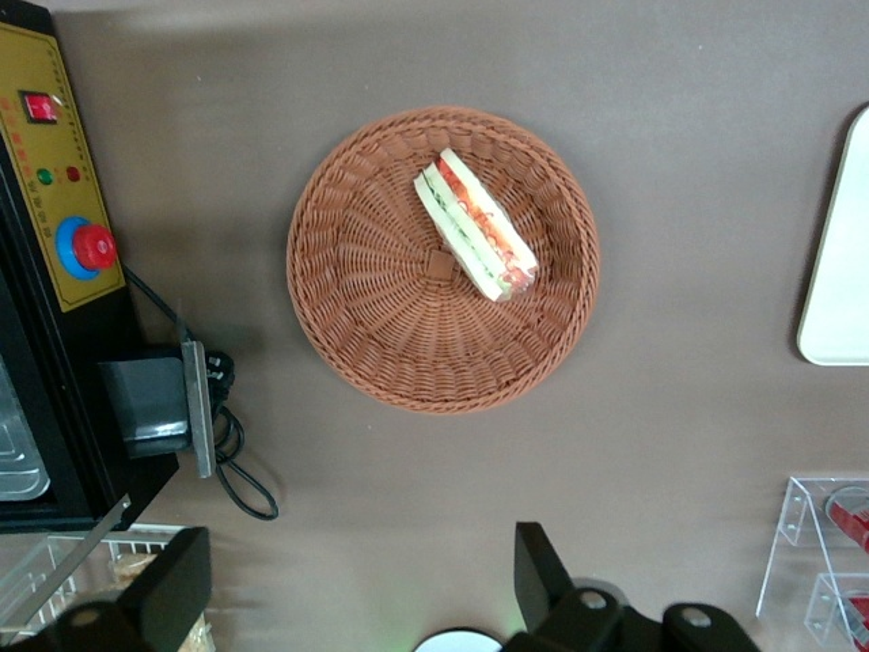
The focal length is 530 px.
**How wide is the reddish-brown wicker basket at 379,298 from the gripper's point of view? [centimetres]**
29.4

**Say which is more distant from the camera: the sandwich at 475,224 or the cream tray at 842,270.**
cream tray

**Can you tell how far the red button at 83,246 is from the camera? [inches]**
18.8

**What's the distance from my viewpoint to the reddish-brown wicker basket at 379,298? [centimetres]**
55.2

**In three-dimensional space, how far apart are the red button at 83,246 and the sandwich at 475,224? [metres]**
0.357

